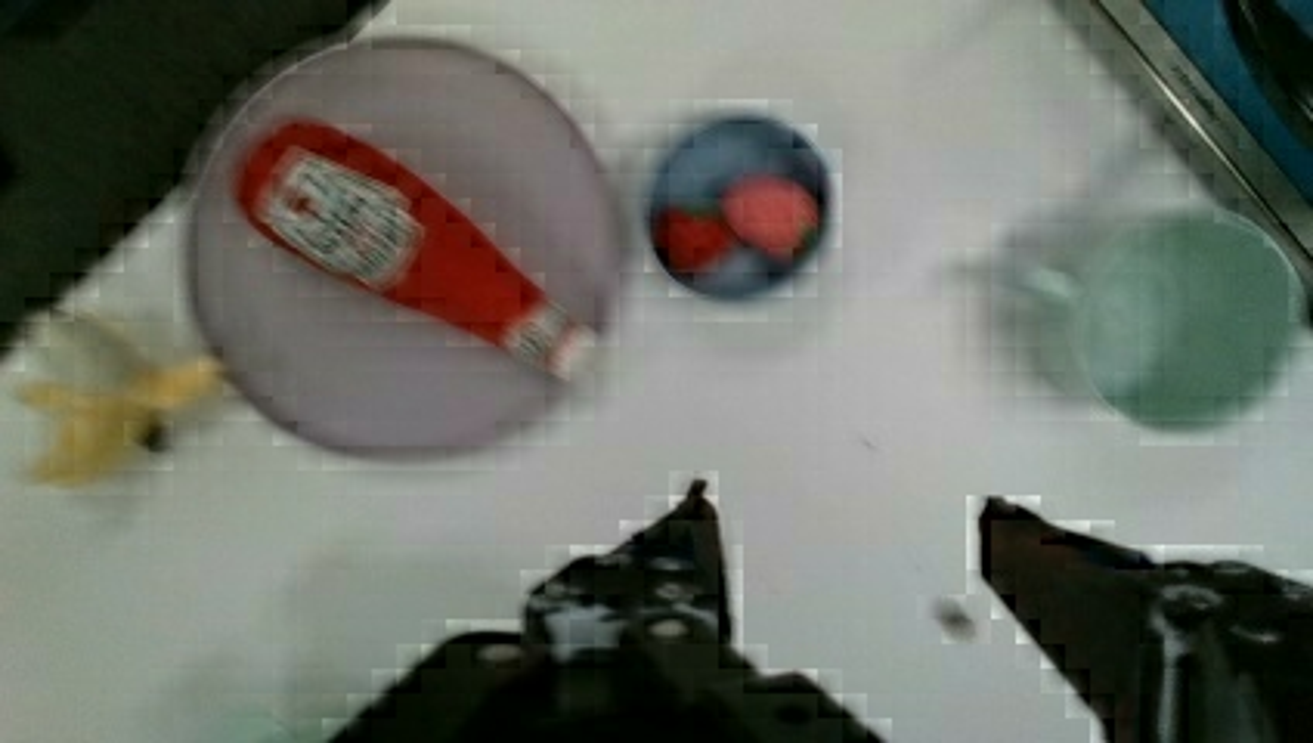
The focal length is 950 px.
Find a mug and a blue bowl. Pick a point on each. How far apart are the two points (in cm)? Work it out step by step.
Mug: pixel (1184, 317), depth ≈ 58.1 cm
Blue bowl: pixel (719, 156), depth ≈ 58.8 cm
Difference in the image plane ≈ 29.8 cm
Depth difference = 58.8 − 58.1 = 0.7 cm
Distance = √(difference in the image plane² + depth difference²) = √(29.8² + 0.7²) = 29.8 cm
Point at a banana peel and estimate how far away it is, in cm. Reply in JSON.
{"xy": [100, 419], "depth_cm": 55.6}
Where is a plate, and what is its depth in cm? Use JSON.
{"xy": [354, 379], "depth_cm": 57.9}
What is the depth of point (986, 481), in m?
0.59
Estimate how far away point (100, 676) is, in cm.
58.8
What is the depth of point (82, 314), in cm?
58.2
